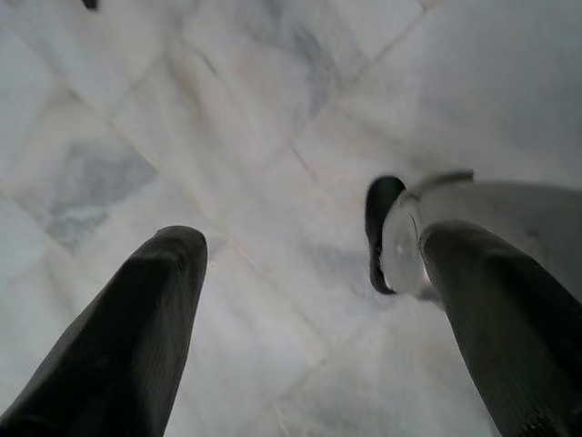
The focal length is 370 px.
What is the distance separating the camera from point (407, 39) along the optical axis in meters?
0.574

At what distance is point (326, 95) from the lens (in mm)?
602

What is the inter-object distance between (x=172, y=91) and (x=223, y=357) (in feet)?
1.590

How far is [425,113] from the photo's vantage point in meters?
0.584

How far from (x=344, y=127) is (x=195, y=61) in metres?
0.278

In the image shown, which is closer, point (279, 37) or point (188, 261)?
point (188, 261)

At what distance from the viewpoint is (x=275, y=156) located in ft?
2.055

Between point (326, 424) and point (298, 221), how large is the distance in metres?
0.368

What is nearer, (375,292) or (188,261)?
(188,261)

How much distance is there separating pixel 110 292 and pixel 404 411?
69.2cm

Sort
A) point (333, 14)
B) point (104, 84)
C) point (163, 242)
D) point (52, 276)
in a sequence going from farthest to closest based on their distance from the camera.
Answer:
point (52, 276), point (104, 84), point (333, 14), point (163, 242)

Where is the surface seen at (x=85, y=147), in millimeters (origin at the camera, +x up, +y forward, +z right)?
(132, 675, -384)

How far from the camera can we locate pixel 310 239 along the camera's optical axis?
24.98 inches

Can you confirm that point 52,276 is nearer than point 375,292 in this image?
No

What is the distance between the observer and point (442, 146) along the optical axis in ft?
1.924

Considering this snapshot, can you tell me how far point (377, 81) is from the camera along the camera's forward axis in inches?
23.15

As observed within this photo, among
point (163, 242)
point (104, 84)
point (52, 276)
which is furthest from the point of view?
point (52, 276)

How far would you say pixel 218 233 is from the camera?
0.657m

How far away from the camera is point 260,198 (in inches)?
25.17

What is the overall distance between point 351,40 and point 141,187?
440 millimetres

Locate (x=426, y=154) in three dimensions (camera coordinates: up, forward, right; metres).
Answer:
(0.103, 0.591, 0.213)

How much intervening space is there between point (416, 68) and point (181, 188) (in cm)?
44.0

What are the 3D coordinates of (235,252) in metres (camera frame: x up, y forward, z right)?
(-0.060, 0.657, -0.105)
